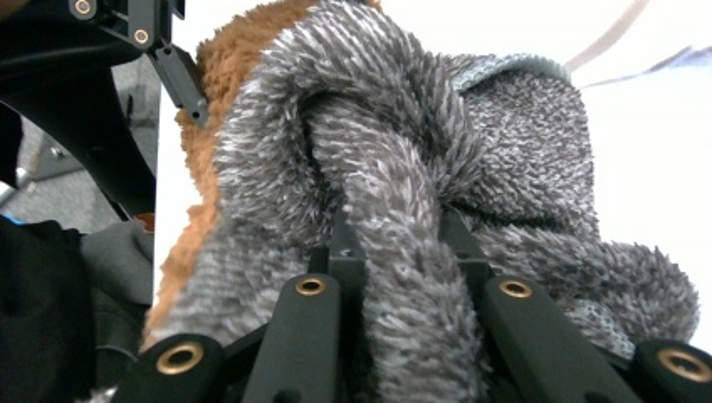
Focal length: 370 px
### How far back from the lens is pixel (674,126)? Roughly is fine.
24 cm

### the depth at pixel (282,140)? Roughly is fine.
9 cm

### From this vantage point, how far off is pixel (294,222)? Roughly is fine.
10 cm

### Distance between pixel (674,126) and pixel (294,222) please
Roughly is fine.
27 cm

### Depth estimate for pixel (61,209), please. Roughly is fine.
108 cm

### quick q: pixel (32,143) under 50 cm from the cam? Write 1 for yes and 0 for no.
0

